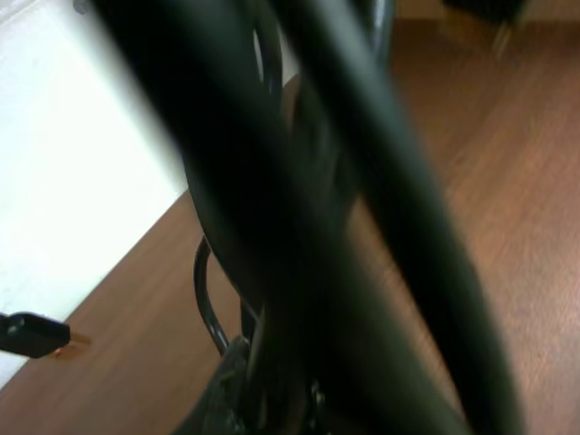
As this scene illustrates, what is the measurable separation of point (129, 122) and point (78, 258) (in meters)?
0.228

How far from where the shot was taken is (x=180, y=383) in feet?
1.657

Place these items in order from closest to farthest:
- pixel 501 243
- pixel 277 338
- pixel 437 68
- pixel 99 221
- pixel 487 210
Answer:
pixel 277 338
pixel 501 243
pixel 487 210
pixel 99 221
pixel 437 68

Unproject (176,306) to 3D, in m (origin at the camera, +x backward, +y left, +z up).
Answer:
(-0.583, 0.166, -0.130)

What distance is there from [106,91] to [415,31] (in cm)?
63.5

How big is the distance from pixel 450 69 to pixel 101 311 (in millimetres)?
731

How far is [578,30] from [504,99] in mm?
211

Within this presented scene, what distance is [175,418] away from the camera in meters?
0.478

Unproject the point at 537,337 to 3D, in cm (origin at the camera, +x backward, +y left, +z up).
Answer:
(-41.4, -25.7, -12.4)

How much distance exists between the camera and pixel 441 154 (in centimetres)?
61.0

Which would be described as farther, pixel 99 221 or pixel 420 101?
pixel 420 101

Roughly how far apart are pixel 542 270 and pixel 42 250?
661 millimetres

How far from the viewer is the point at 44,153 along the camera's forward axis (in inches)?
21.25

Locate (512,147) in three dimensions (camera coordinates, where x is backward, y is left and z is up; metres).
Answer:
(-0.576, -0.321, 0.101)

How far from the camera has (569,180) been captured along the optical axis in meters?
0.515

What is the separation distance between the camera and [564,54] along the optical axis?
0.663 metres

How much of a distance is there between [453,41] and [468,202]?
0.413m

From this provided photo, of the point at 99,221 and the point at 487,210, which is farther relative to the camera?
the point at 99,221

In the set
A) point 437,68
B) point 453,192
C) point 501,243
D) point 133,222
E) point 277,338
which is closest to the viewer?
point 277,338

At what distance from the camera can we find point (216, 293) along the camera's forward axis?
22.66 inches

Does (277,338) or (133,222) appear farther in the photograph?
(133,222)

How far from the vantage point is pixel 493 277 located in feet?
1.533

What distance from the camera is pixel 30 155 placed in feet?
1.731
